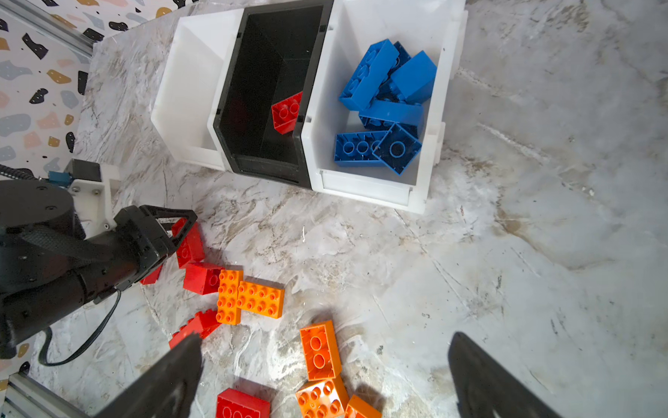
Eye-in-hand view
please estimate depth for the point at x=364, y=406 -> The distance between the camera and the point at x=364, y=406 comes out to 0.252 metres.
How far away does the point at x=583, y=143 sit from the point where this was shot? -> The point at x=583, y=143 sits 0.226 metres from the camera.
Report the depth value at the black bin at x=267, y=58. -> From the viewpoint of this photo, the black bin at x=267, y=58 is 0.329 metres away.
